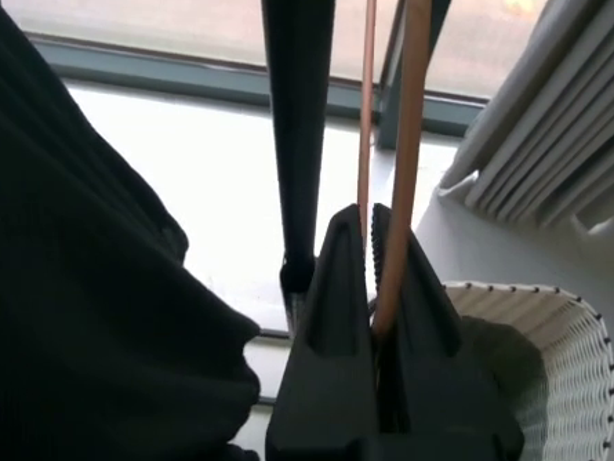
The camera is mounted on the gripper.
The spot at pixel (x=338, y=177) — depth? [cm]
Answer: Around 136.6 cm
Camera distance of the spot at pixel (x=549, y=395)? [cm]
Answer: Around 83.3 cm
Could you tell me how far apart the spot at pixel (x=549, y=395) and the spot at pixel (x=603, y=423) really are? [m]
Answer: Around 0.165 m
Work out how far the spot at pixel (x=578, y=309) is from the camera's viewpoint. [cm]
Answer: Around 77.0 cm
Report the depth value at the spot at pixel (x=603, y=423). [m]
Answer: Around 0.669 m
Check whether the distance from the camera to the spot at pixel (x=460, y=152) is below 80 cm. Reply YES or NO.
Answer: NO
